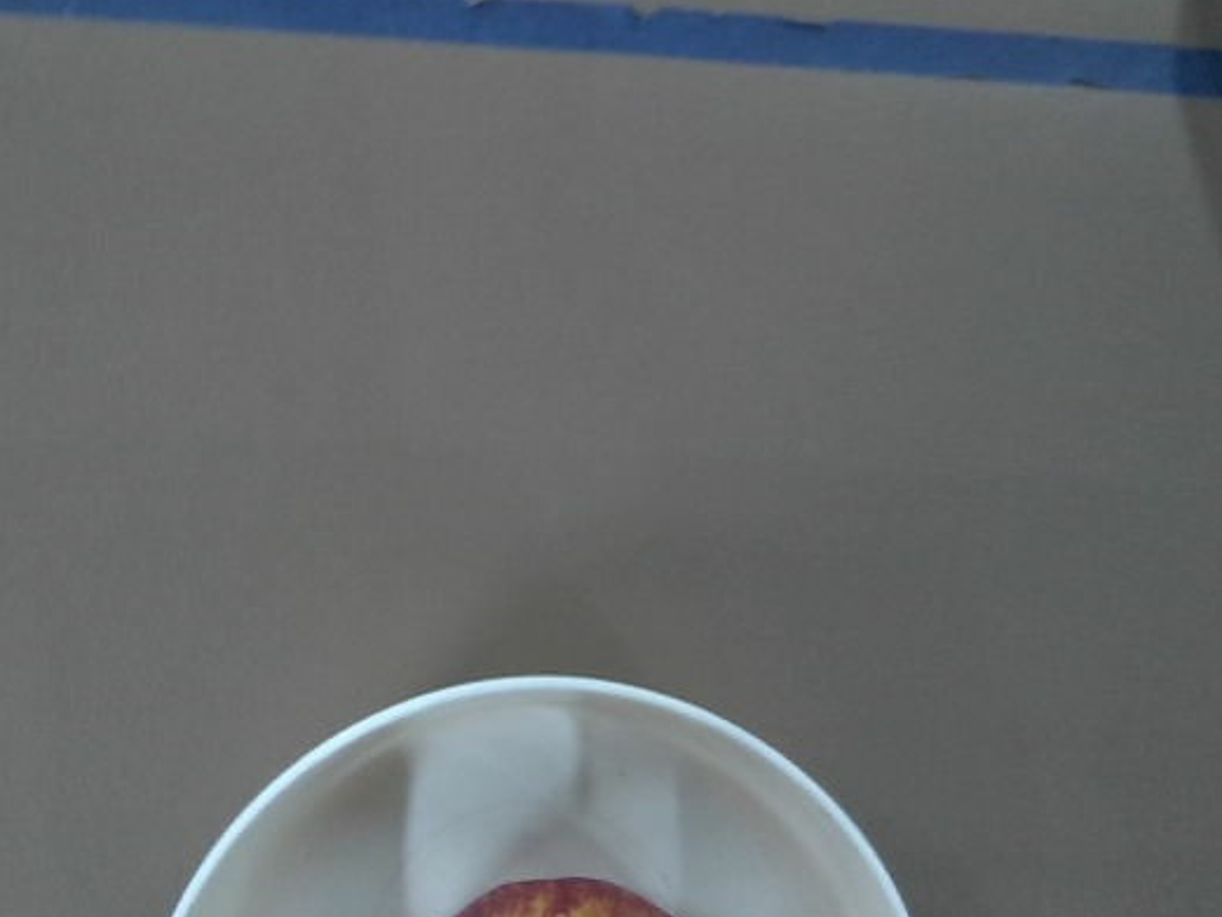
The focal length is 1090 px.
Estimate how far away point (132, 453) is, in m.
0.21
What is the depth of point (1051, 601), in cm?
21.1
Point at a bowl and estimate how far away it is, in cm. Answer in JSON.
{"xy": [477, 786], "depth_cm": 19.2}
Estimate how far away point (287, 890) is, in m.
0.18
